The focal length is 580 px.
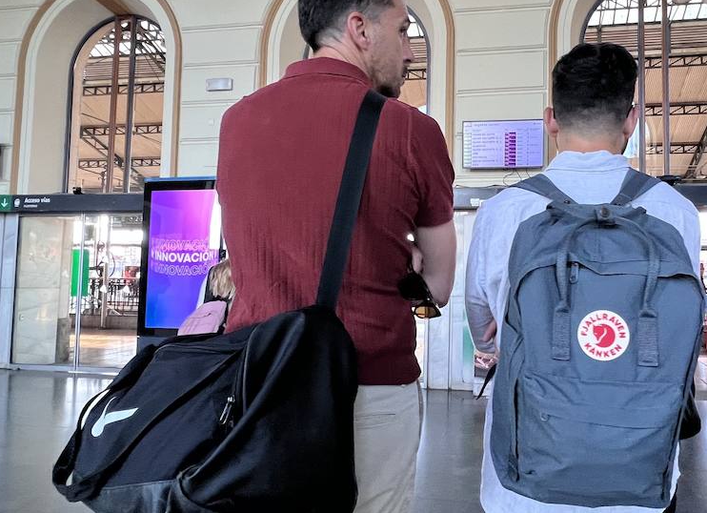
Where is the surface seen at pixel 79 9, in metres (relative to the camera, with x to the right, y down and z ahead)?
(-4.26, -3.99, 10.60)

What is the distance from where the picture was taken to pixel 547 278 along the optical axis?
1.06 m

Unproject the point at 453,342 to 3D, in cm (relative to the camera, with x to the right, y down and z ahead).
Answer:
(139, 117, 777)

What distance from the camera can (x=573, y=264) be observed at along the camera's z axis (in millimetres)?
1040

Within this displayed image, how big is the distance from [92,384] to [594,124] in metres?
8.75

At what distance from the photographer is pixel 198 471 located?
0.92 metres

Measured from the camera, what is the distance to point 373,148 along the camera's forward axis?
3.58 ft

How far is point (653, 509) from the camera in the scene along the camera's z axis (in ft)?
3.36

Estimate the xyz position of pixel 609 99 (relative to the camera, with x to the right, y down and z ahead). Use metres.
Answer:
(0.57, -0.35, 1.23)

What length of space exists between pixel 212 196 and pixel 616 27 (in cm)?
1030

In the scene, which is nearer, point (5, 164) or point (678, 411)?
point (678, 411)

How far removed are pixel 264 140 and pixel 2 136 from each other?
10.8m

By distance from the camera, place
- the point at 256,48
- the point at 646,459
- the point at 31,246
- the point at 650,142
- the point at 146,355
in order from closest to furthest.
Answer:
1. the point at 646,459
2. the point at 146,355
3. the point at 256,48
4. the point at 31,246
5. the point at 650,142

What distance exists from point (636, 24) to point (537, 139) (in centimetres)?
589

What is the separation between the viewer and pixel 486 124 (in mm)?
7685

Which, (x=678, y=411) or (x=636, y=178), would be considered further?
(x=636, y=178)

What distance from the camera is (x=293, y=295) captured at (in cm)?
112

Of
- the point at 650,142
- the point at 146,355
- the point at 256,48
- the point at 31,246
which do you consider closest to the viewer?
the point at 146,355

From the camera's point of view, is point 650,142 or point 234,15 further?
point 650,142

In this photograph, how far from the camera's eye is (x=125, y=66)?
19.9 metres

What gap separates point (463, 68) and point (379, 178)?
7.44m

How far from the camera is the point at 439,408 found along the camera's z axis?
6507mm

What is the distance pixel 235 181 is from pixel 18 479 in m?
3.94
